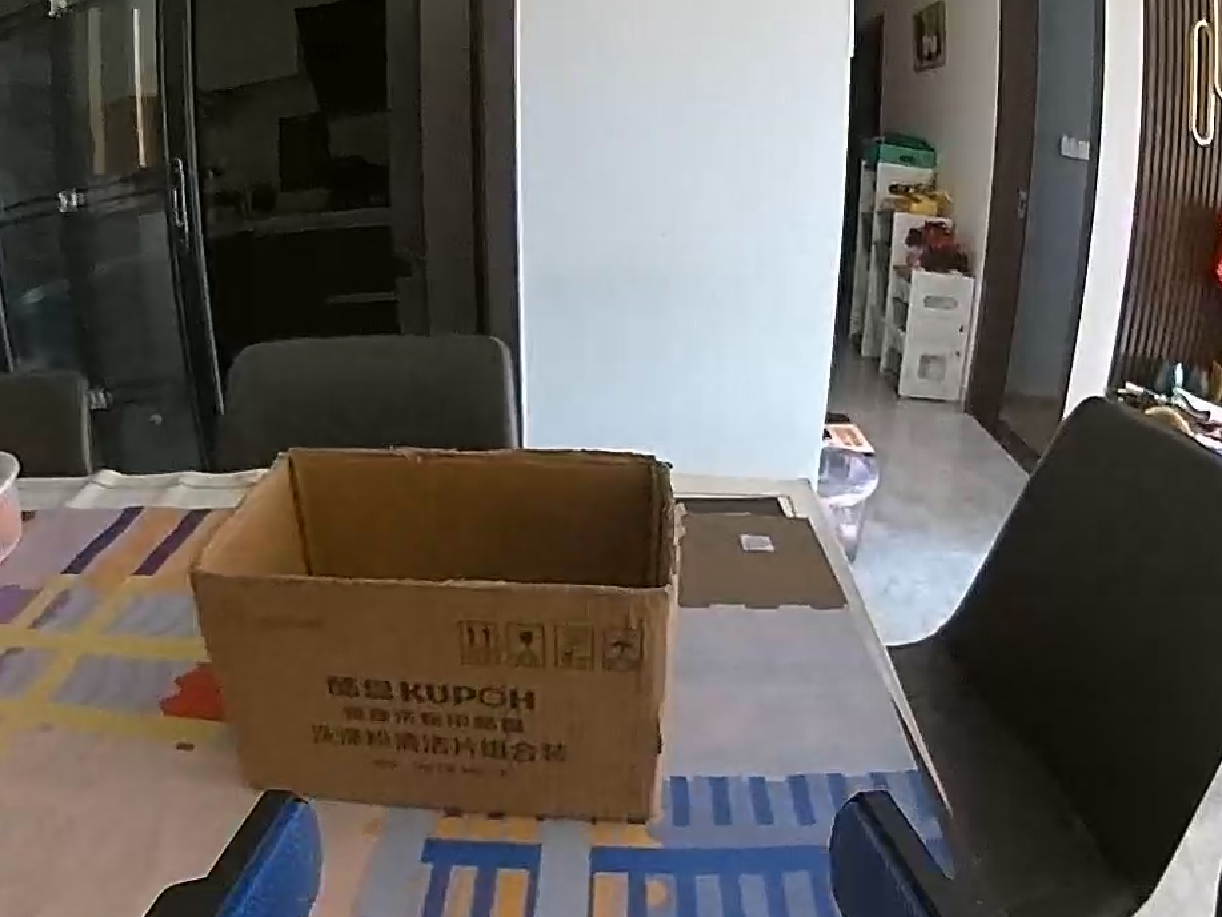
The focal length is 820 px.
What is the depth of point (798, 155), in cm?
132.4
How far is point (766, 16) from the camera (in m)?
1.197
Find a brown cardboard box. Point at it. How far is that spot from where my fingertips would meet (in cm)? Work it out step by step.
Where the fingertips would meet: pixel (583, 801), depth ≈ 12.9 cm
Brown cardboard box: pixel (427, 628), depth ≈ 36.9 cm
Ahead = object depth − fingertip depth = 36.9 − 12.9 = 24.0 cm
Right of the fingertips ≈ -6.9 cm
Down from the fingertips ≈ -1.2 cm
Straight-line distance = √(ahead² + right² + down²) = √(24.0² + (-6.9)² + (-1.2)²) = 25.0 cm
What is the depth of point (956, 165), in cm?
326.2
